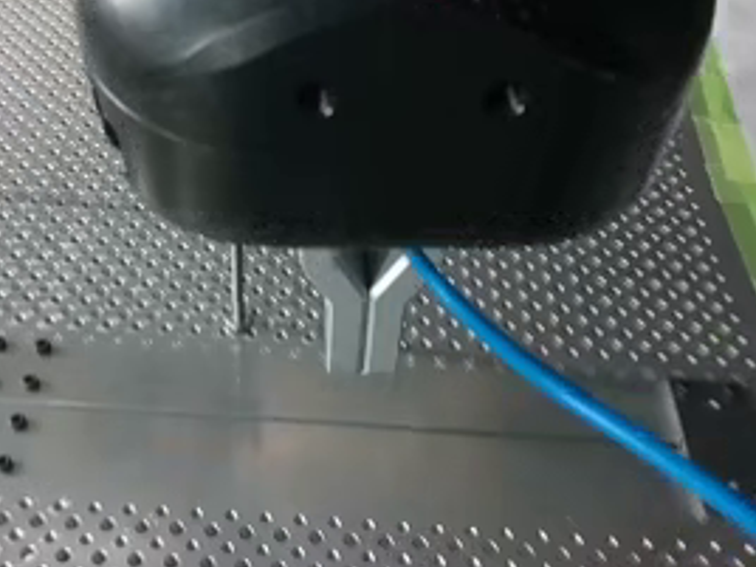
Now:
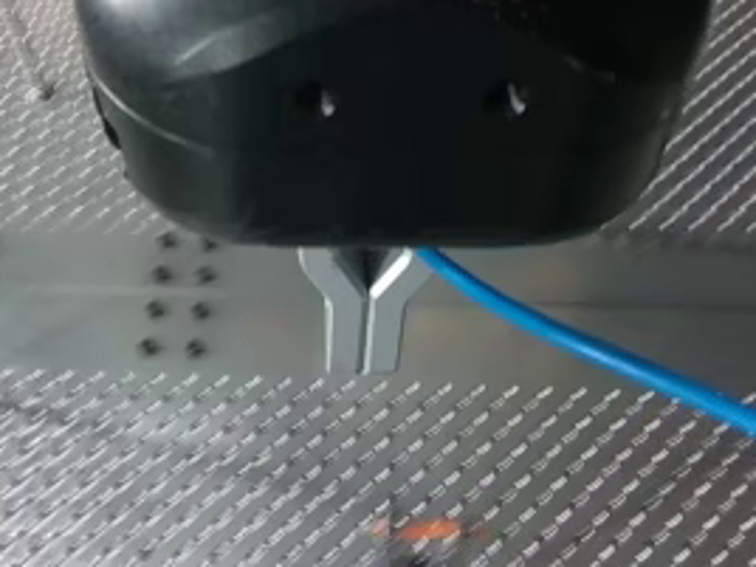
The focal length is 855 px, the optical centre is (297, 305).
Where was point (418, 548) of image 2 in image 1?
out of view
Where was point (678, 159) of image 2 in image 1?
[531, 286]
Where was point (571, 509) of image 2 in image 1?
out of view
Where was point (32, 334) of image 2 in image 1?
out of view
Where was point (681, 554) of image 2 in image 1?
out of view
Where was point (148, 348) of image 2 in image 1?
out of view
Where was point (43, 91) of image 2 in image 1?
out of view
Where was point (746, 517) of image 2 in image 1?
out of view
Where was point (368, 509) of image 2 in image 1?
out of view
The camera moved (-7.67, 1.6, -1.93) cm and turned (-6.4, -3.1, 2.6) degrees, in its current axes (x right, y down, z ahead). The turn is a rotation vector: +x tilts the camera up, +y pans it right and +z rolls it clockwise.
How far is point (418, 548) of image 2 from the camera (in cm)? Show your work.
Match in image 1: out of view, so can't triangulate
Depth ≈ 47.0 cm
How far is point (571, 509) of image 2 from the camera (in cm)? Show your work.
Match in image 1: out of view, so can't triangulate
Depth ≈ 48.2 cm
